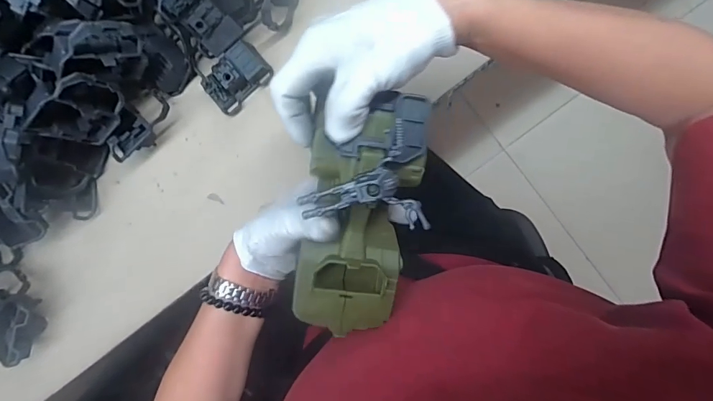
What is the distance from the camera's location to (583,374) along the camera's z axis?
0.213 m

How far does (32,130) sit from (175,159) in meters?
0.123

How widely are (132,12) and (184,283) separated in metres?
0.280

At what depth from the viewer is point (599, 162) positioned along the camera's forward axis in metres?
0.986

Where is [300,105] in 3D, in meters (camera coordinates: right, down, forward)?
(-0.040, -0.066, 0.286)

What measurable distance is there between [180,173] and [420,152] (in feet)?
0.937

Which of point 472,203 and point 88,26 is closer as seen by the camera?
point 88,26

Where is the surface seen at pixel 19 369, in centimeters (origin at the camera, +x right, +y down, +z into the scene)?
(-36.9, 18.5, 44.7)

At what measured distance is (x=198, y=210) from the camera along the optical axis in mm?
438

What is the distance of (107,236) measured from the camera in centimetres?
45.0

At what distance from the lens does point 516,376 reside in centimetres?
23.1

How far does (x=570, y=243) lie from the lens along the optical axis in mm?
1051

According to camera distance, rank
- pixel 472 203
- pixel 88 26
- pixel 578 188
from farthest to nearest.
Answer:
pixel 578 188, pixel 472 203, pixel 88 26

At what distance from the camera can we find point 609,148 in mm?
956

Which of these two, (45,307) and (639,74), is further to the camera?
(45,307)

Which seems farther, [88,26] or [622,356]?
[88,26]

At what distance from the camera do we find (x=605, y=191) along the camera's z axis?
98.3 centimetres

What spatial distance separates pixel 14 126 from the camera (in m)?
0.338

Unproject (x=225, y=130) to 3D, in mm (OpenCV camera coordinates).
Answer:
(-139, -74, 433)

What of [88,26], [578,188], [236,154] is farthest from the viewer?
[578,188]

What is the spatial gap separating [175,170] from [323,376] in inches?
10.60

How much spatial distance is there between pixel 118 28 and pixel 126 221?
0.687 ft

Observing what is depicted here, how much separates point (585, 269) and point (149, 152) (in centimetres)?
103.3
